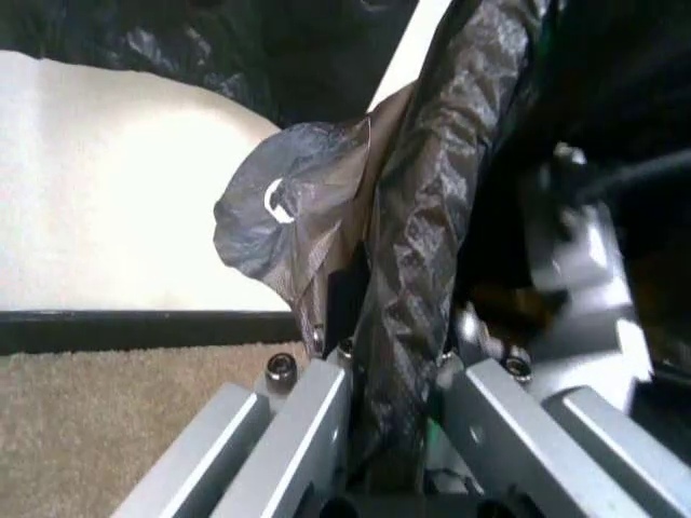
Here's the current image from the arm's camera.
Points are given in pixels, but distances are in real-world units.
- point x=139, y=110–point x=73, y=277 distance: 7 in
- camera depth of point x=90, y=438: 16 in
- Euclidean distance point x=180, y=343 to point x=29, y=444: 7 in
- camera depth of point x=180, y=343: 20 in
- range to point x=139, y=110: 13 in
- distance to point x=73, y=277 minus distance to point x=212, y=28: 4 in
- depth of point x=147, y=190: 15 in
